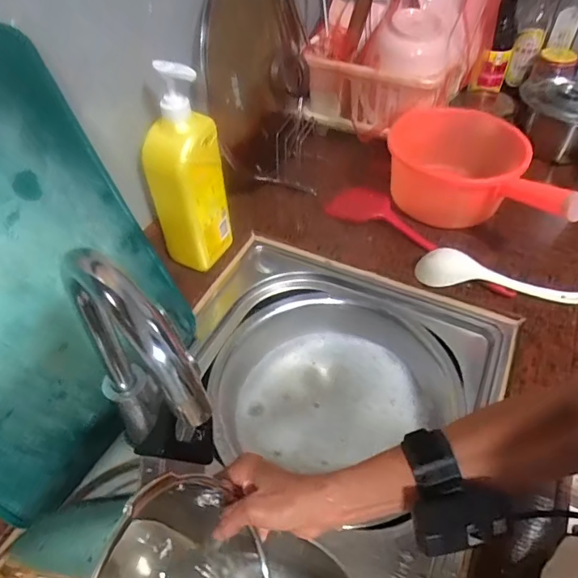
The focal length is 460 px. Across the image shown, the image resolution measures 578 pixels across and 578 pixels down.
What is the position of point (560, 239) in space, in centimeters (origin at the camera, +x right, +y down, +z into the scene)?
(43.5, -8.0, 73.5)

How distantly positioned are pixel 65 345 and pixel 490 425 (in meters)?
0.416

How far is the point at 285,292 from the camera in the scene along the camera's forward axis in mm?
708

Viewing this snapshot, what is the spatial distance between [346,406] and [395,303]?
6.60 inches

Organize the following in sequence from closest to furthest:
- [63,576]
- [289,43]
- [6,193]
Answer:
1. [63,576]
2. [6,193]
3. [289,43]

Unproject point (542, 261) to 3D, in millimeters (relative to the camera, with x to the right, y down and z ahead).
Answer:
(392, -43, 709)

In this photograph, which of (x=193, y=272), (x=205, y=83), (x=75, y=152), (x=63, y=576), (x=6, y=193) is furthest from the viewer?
(x=193, y=272)

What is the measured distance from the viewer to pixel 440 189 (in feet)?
2.253

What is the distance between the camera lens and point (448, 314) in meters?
0.664

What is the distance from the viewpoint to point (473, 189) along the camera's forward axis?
67.0 centimetres

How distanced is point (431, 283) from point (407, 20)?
0.418 m

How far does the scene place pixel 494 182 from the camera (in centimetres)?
65.6

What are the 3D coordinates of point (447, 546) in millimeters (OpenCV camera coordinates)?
(112, 183, 326)

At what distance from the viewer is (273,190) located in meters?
0.792

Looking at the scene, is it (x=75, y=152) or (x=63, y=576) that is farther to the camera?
(x=75, y=152)

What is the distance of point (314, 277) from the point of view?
2.386ft

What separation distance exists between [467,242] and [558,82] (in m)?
0.419

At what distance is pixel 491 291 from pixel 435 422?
0.202 metres

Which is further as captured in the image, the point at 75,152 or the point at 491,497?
the point at 75,152

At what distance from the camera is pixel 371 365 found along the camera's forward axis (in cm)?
69.0

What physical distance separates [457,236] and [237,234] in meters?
0.364

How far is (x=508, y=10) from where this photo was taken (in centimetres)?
83.9

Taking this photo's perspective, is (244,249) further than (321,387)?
Yes
